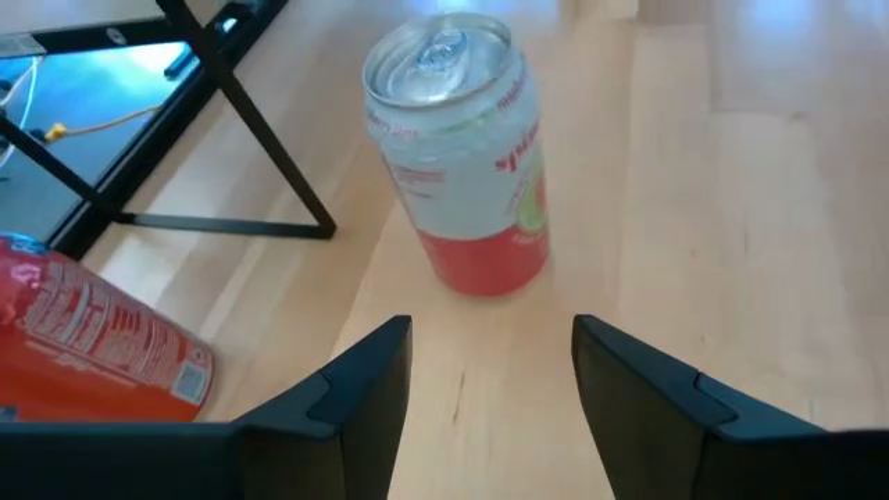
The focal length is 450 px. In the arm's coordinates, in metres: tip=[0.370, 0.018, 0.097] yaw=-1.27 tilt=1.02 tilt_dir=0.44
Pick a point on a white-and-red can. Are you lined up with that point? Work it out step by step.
White-and-red can: pixel (466, 153)
Spot straight below the gripper: (527, 447)
Gap right in the picture ≈ -0.004 m
Gap up in the picture ≈ 0.065 m
Picture right, in the arm's axes = (cos(yaw), sin(yaw)) = (cos(-1.27), sin(-1.27)) = (0.296, -0.955)
Picture up, in the arm's axes = (-sin(yaw), cos(yaw)) = (0.955, 0.296)
Move = gap right × picture right + gap up × picture up = -0.004 × (0.296, -0.955) + 0.065 × (0.955, 0.296) = (0.061, 0.023) m
New position = tip + move = (0.370, 0.018) + (0.061, 0.023) = (0.431, 0.041) m
Distance to move = √(0.061² + 0.023²) = 0.065 m
Lined up (within 0.02 m)? 0.065 ≥ 0.02, so no
